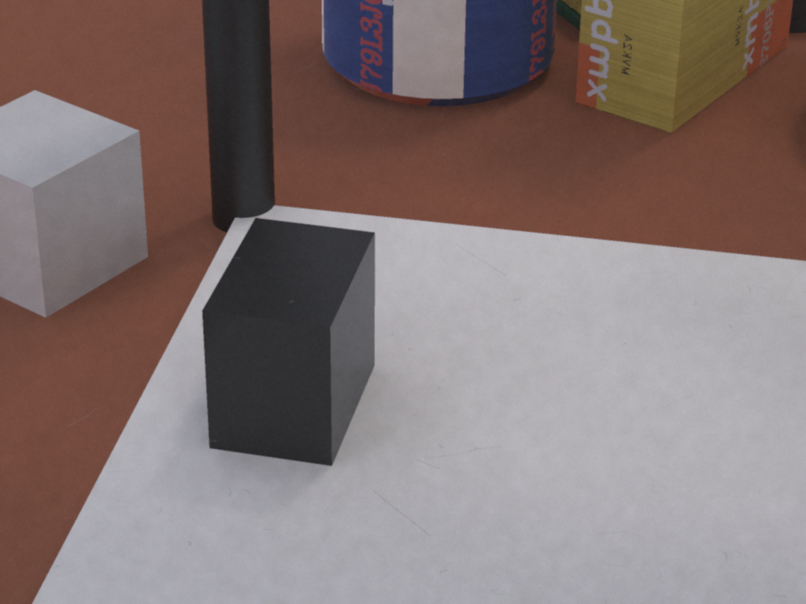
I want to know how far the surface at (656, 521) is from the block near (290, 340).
About 0.105 meters.
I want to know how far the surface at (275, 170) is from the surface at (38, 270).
About 0.115 meters.
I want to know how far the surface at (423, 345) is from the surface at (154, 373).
About 0.078 meters.
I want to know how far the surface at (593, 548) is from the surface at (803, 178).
About 0.224 meters.
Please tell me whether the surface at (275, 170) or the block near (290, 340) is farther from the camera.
The surface at (275, 170), I'd say.
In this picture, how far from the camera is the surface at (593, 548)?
0.509 meters or so.
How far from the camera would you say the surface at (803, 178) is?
It's 0.686 meters away.
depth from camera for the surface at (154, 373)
Roughly 0.573 meters from the viewpoint.
